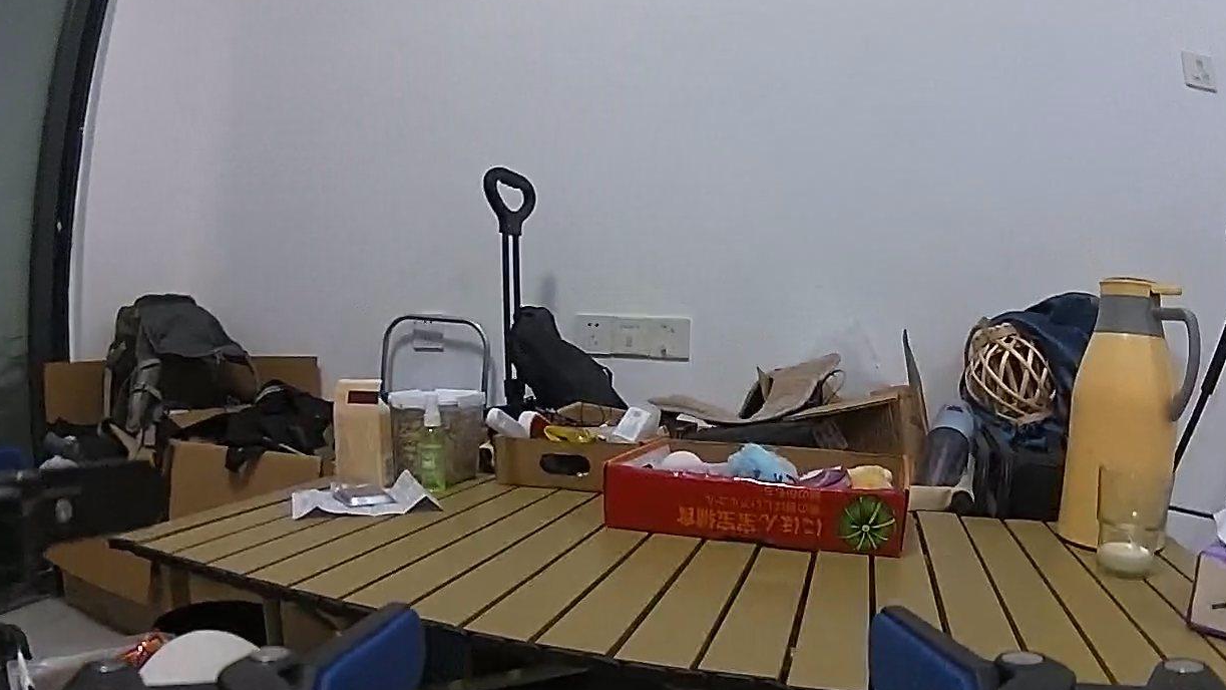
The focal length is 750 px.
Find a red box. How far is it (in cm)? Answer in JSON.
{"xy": [644, 499], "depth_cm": 80.9}
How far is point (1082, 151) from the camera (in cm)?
129.0
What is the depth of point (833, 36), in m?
1.41
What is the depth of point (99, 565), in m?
1.35
